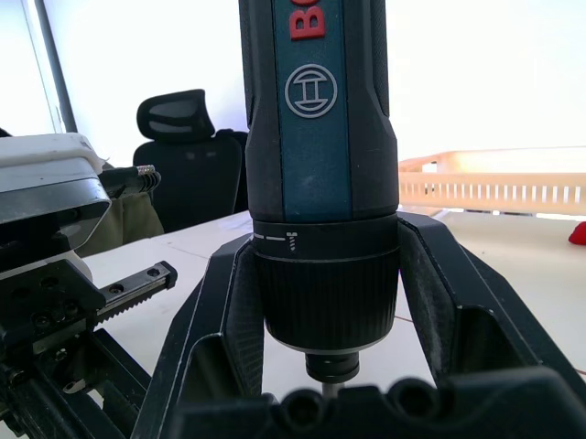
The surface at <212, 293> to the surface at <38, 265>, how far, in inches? approximately 3.6 in
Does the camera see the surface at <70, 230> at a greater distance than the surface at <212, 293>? yep
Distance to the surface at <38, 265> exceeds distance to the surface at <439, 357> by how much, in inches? approximately 2.3 in
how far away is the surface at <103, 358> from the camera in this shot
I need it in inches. approximately 5.0 in
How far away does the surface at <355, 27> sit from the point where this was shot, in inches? approximately 3.0 in
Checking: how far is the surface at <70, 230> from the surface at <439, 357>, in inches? approximately 4.8 in
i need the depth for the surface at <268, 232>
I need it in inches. approximately 3.3 in
